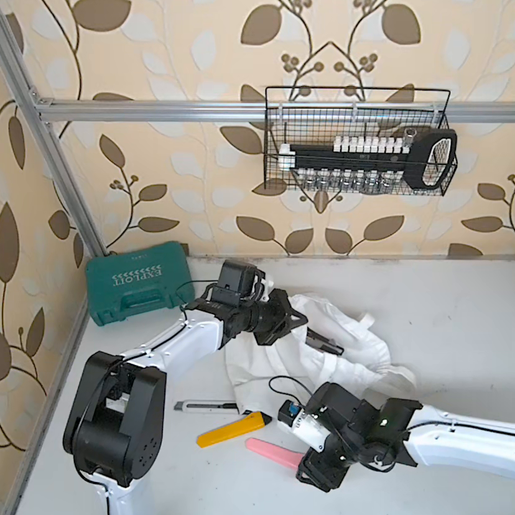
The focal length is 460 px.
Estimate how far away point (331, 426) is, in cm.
66.1
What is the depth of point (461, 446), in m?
0.539
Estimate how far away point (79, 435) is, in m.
0.513
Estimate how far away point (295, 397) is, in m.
0.741
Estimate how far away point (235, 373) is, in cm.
99.6
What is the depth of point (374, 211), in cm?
115.5
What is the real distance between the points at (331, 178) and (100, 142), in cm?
52.3
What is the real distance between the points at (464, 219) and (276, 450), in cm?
73.9
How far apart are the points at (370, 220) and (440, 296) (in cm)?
26.5
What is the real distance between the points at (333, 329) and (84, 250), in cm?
69.6
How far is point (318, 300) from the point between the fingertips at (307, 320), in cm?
4.6
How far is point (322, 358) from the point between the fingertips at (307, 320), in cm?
9.5
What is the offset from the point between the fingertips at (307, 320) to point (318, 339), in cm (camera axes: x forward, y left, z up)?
8.3, -2.6, -4.5
